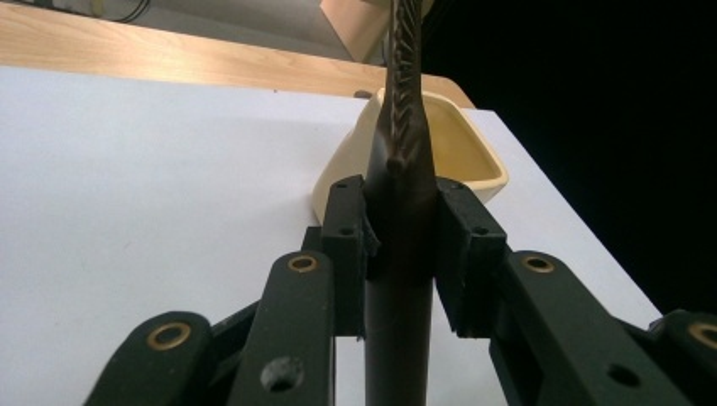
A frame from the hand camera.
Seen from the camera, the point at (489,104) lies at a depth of 1.297 m.
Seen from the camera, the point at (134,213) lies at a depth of 0.222 m.
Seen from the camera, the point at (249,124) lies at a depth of 0.317 m.
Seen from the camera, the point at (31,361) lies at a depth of 0.161 m.
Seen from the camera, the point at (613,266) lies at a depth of 0.484 m.
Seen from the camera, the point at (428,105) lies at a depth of 0.262 m.
